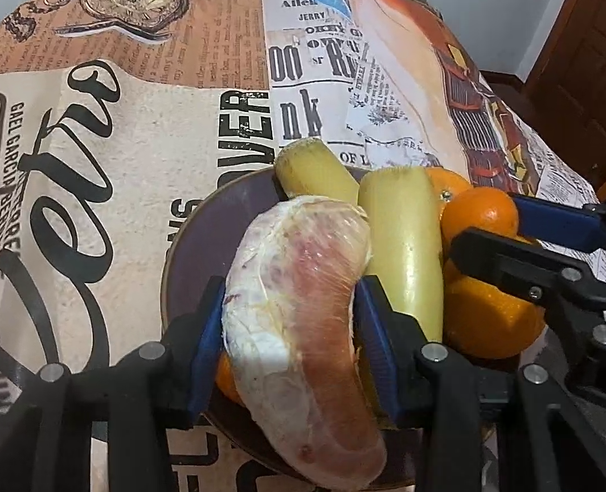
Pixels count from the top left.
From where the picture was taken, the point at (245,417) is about 12.3 cm away.
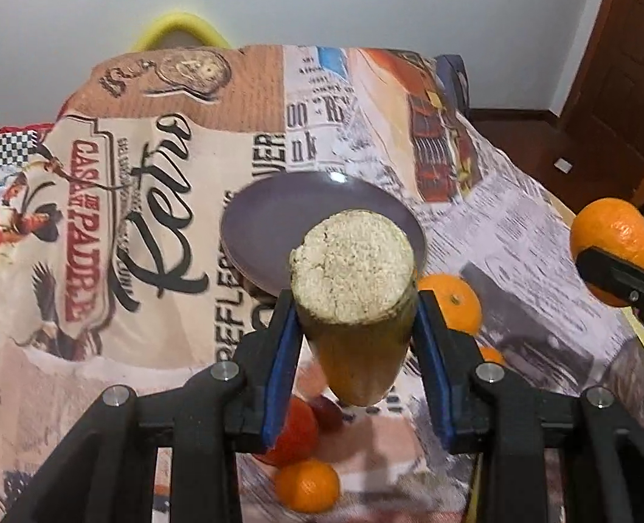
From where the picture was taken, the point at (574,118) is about 172.8 cm away.
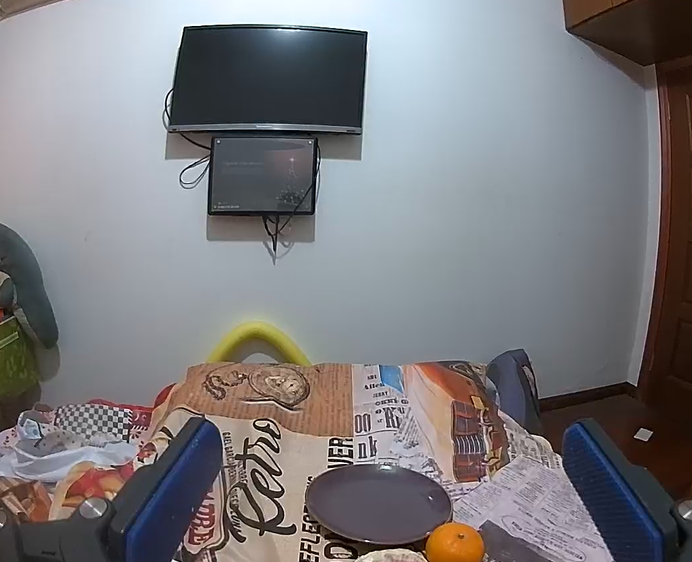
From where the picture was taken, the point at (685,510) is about 5.4 cm away.
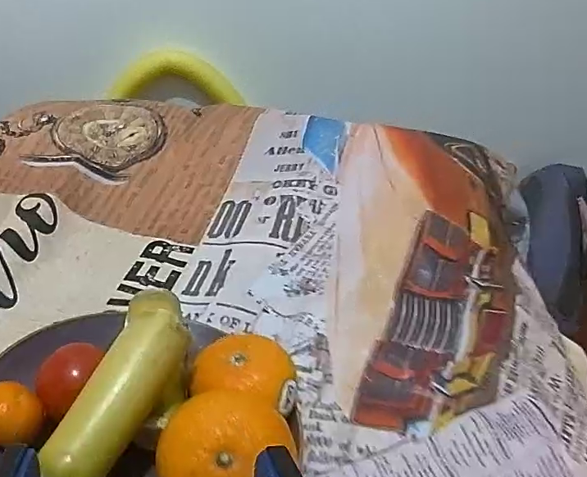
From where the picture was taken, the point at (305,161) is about 52.8 cm away.
